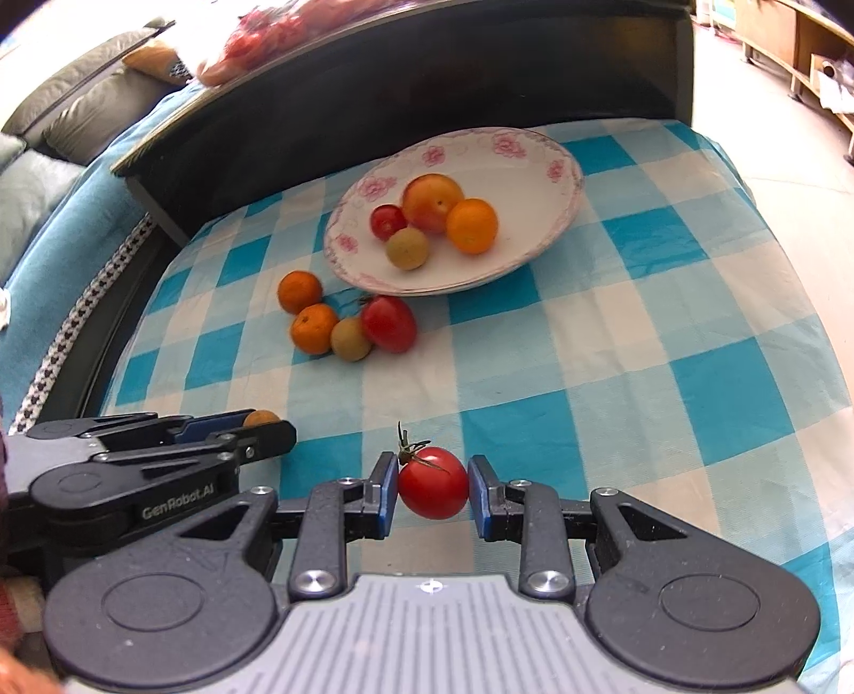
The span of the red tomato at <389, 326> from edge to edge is 3.5 cm.
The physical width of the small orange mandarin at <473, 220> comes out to 3.2 cm.
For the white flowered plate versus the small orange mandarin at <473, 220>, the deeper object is the white flowered plate.
